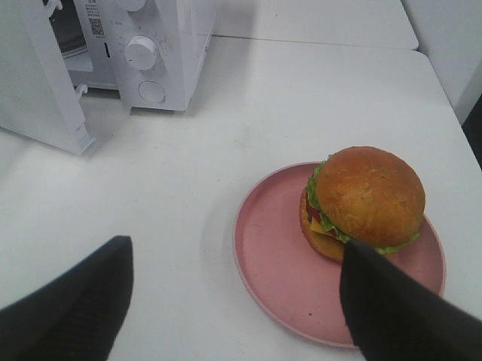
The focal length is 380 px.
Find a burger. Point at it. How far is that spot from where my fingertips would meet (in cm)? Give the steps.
Where the fingertips would meet: at (241, 264), depth ≈ 12.0 cm
Burger: at (364, 195), depth ≈ 33.1 cm
Ahead = object depth − fingertip depth = 33.1 − 12.0 = 21.1 cm
Right of the fingertips ≈ 10.7 cm
Down from the fingertips ≈ -0.7 cm
Straight-line distance = √(ahead² + right² + down²) = √(21.1² + 10.7² + (-0.7)²) = 23.7 cm
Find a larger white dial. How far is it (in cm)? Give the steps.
Pixel: (141, 52)
Edges: (130, 64), (153, 41)
Size in the image = √((153 − 130)² + (64 − 41)²) = 33 px
Real size ≈ 4.1 cm
Distance from the camera = focal length × real size / size in the image = 380 × 4.1 / 33 = 47.2 cm
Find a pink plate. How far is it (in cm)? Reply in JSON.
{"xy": [291, 281], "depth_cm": 36.9}
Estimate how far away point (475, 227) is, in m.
0.425
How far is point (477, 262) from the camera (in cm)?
39.6
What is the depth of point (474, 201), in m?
0.450
